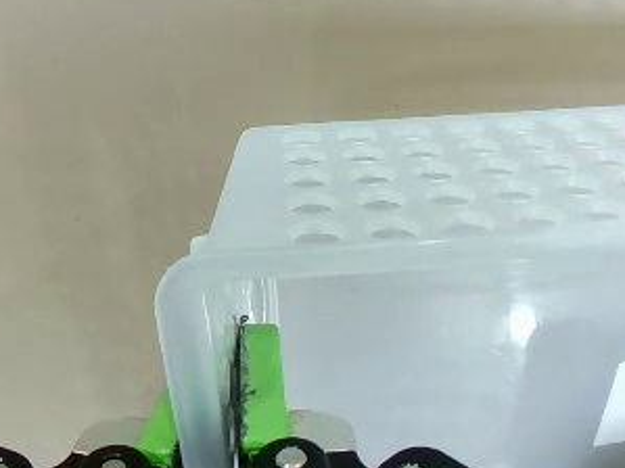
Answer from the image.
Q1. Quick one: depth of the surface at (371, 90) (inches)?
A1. Looks like 7in.

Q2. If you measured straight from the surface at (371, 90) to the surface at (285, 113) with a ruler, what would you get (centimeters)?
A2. That's roughly 2cm.

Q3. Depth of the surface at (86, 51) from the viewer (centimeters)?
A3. Close to 18cm.

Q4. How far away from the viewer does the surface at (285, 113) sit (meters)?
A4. Its depth is about 0.19m.

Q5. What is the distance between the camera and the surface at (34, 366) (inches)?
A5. About 9in.

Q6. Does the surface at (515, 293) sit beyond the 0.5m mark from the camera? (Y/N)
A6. N

